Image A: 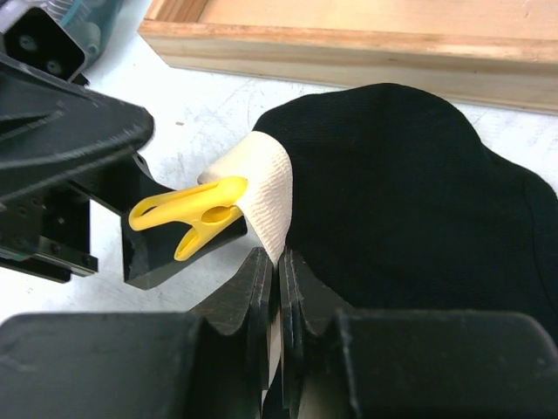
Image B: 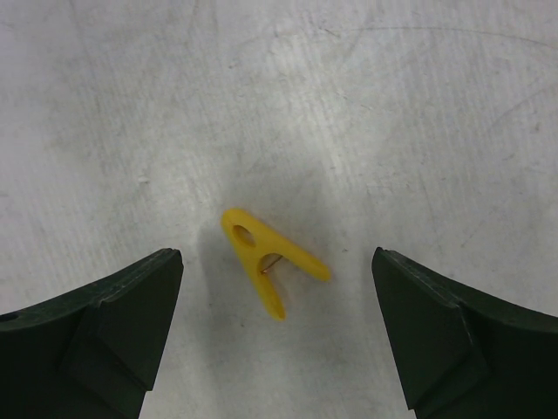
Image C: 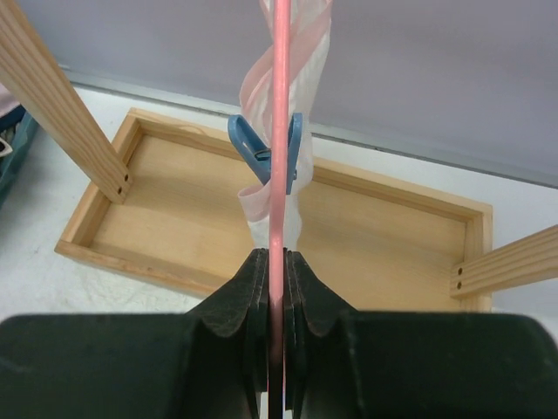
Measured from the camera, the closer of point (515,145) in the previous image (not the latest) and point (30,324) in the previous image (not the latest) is point (30,324) in the previous image (not the latest).
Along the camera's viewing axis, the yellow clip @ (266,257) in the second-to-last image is 17.0 cm out.
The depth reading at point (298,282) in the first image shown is 10.0 cm.
